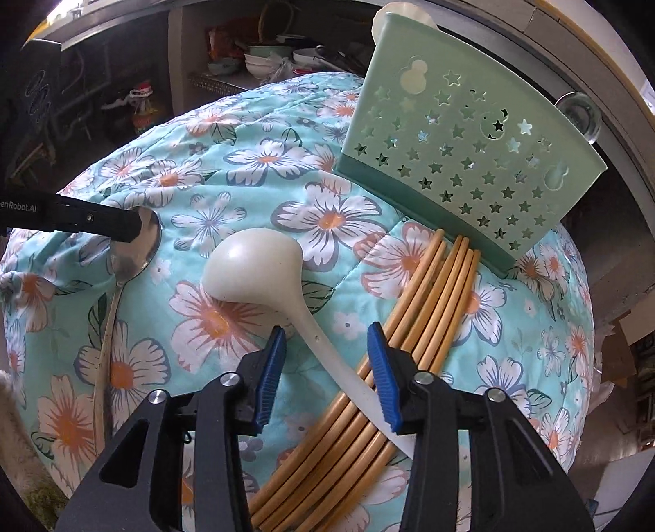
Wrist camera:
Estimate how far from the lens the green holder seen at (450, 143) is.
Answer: 14.1 cm
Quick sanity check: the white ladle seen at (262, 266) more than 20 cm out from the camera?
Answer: no
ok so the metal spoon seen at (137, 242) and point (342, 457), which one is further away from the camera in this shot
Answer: the metal spoon seen at (137, 242)
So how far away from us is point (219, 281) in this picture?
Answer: 11.9 cm
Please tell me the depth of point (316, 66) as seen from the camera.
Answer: 49.5 cm
